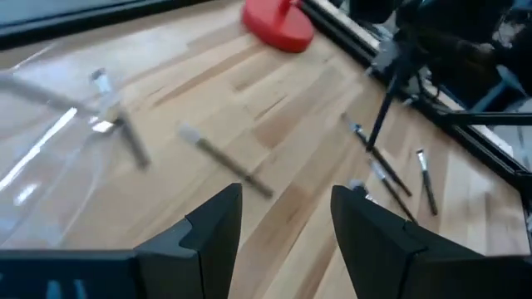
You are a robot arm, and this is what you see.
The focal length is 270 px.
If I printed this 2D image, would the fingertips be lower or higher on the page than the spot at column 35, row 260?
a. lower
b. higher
b. higher
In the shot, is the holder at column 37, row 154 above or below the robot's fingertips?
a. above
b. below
a. above
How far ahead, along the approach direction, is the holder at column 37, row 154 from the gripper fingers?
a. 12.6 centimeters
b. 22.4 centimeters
a. 12.6 centimeters
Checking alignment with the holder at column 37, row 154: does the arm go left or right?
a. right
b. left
b. left
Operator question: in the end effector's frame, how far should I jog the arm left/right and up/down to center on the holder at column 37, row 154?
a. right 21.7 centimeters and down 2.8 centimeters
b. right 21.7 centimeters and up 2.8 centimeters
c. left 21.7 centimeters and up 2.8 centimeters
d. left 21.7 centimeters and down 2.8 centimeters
d. left 21.7 centimeters and down 2.8 centimeters
